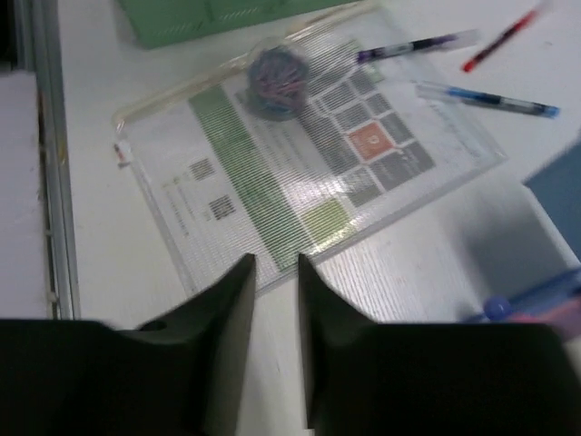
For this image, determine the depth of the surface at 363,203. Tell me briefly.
The camera is separated from the surface at 363,203 by 331 millimeters.

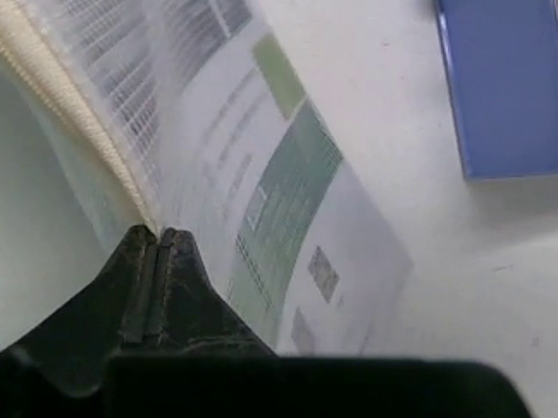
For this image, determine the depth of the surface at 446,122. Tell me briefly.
The camera is separated from the surface at 446,122 by 409 millimeters.

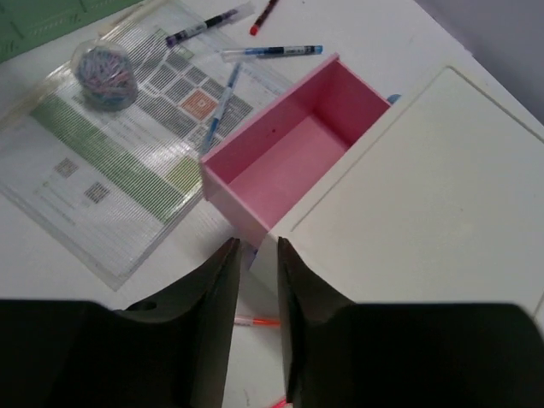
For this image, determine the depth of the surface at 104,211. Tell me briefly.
The camera is separated from the surface at 104,211 by 355 millimeters.

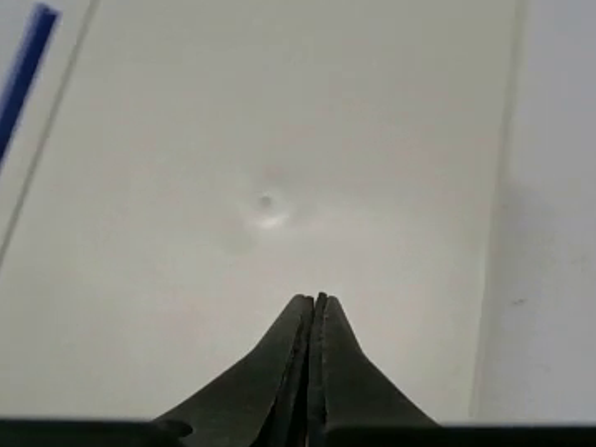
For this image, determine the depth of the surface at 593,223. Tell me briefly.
The camera is separated from the surface at 593,223 by 381 millimeters.

